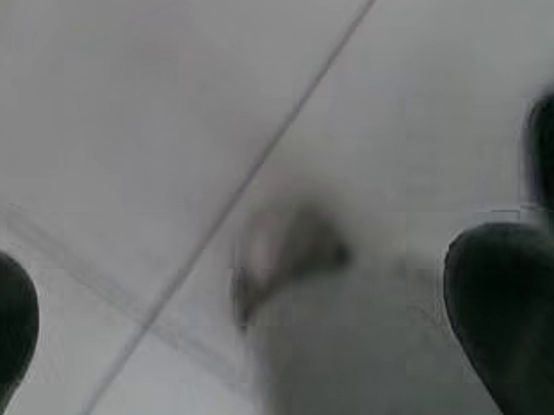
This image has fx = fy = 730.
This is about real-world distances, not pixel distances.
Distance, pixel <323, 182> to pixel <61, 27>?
About 250 mm.
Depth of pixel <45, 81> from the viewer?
Close to 577 mm.
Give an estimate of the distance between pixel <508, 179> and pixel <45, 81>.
389 mm
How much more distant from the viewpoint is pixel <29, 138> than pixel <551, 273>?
492 mm.
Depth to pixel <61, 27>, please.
About 573 mm from the camera.
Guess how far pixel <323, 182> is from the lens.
About 605 mm from the camera.
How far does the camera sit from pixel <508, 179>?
About 621 mm.
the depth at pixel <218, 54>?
It's 585 mm away.
